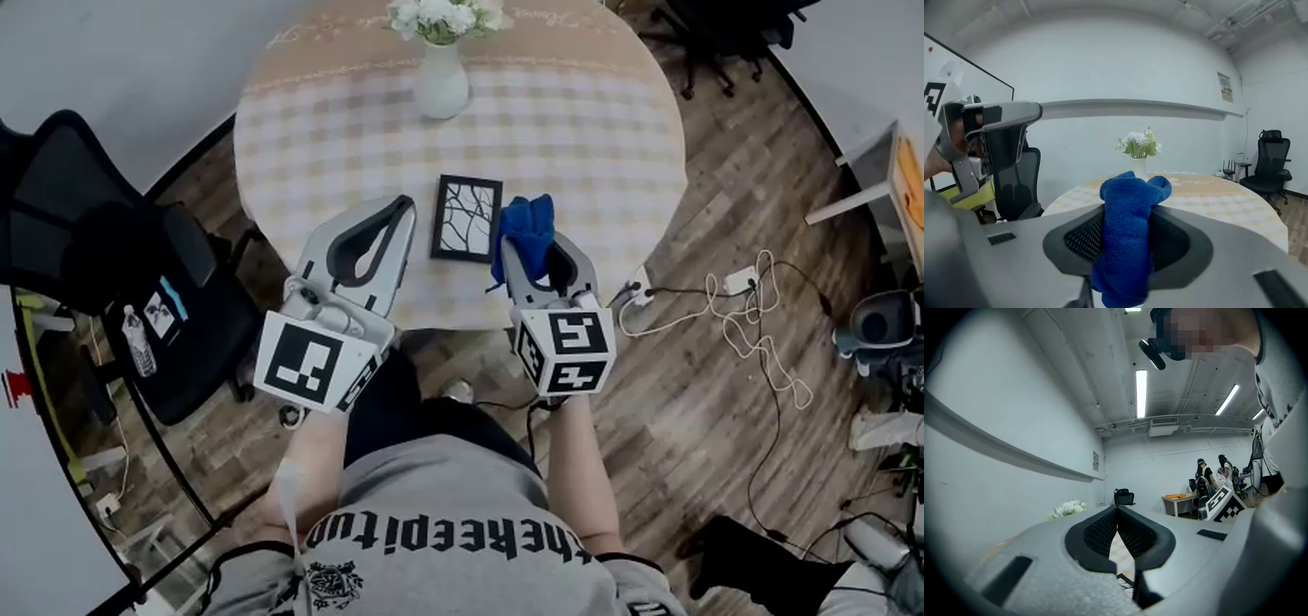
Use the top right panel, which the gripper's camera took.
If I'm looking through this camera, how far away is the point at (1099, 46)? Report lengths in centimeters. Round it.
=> 105 centimeters
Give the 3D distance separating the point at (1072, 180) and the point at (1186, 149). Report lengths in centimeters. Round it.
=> 159 centimeters
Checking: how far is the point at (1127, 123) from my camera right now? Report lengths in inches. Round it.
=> 53 inches
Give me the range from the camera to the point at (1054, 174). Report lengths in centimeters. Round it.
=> 130 centimeters
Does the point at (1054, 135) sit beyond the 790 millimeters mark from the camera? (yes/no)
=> yes
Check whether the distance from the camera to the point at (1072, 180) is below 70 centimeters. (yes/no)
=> no
